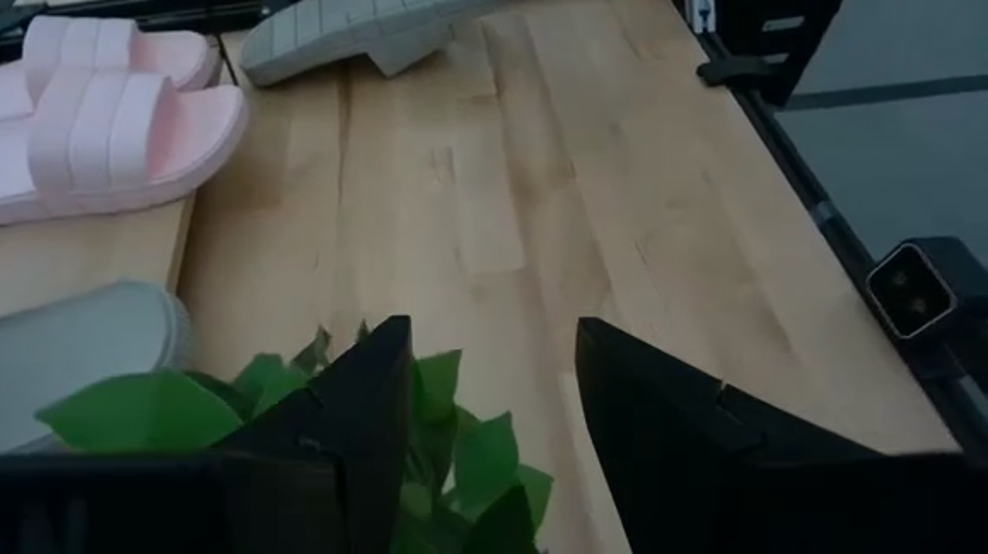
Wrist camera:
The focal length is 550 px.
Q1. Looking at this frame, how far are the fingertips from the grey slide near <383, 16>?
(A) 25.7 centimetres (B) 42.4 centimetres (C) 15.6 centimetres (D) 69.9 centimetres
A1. B

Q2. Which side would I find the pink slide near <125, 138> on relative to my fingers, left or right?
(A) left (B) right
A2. A

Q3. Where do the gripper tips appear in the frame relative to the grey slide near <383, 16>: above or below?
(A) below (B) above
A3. A

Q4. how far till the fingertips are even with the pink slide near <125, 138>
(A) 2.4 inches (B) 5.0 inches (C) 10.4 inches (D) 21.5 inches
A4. C

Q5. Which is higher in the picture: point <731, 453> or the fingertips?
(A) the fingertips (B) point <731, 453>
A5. A

